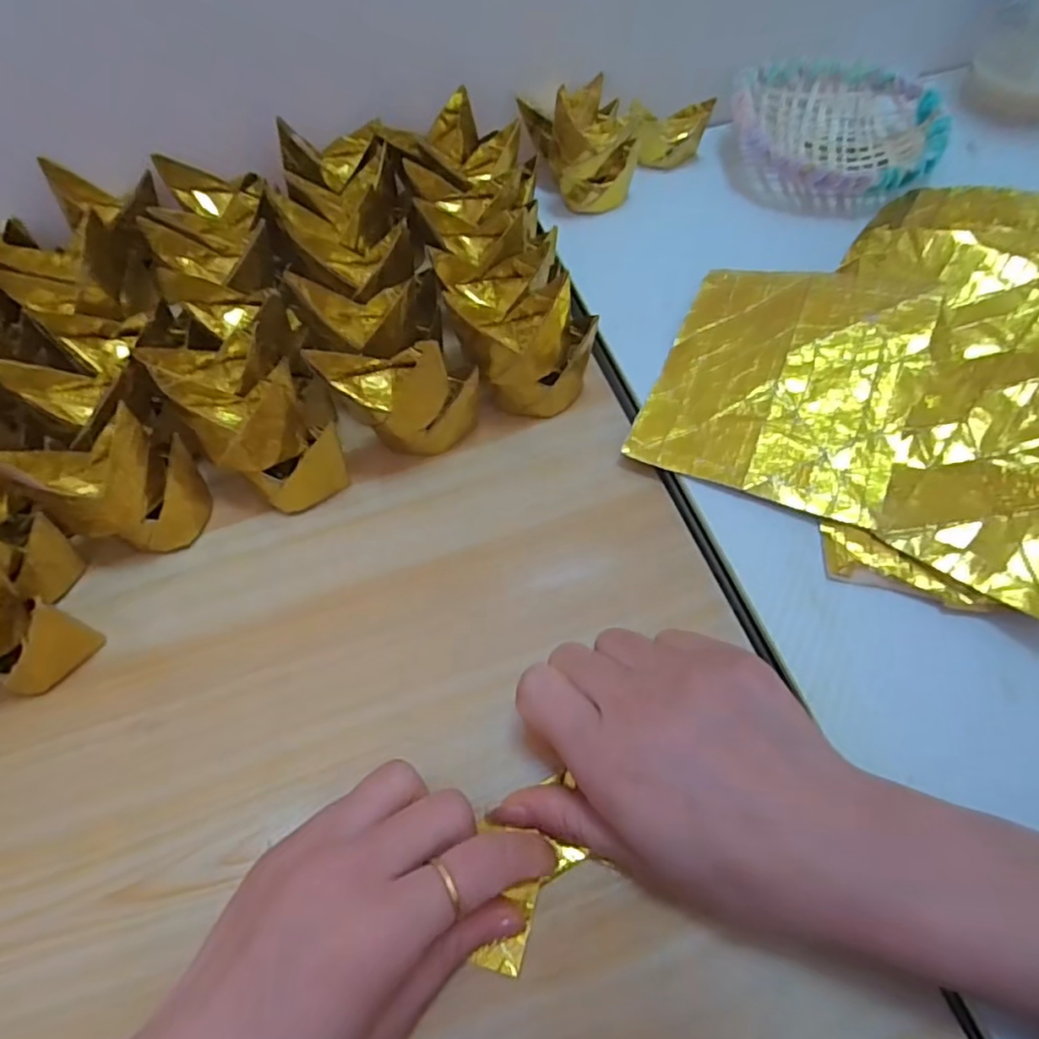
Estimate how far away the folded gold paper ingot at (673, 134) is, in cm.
40.5
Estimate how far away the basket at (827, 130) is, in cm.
39.5
